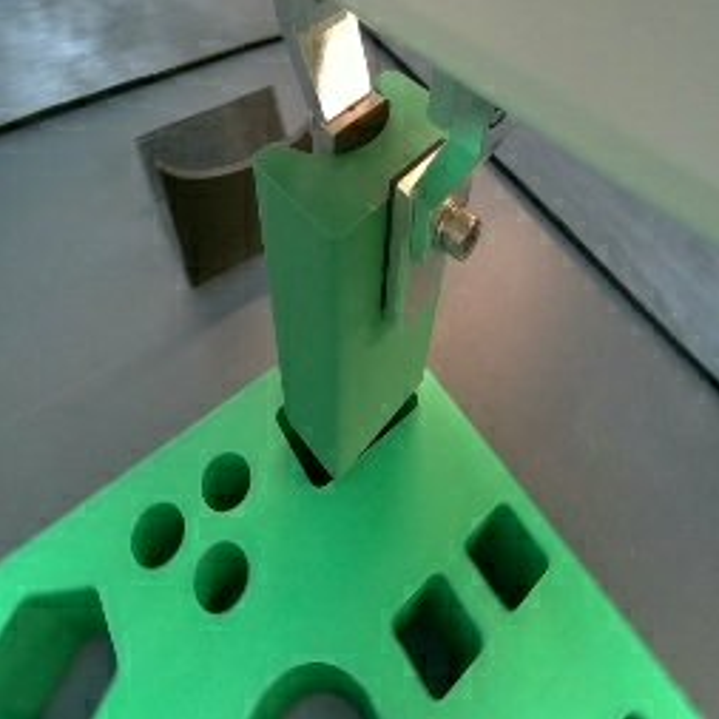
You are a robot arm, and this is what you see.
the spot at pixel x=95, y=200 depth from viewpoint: 35.8 cm
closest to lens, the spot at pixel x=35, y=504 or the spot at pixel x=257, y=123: The spot at pixel x=35, y=504
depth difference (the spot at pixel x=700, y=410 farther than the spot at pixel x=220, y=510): 6.7 cm
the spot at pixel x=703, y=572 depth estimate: 23.1 cm
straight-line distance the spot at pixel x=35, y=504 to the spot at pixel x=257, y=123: 26.5 cm
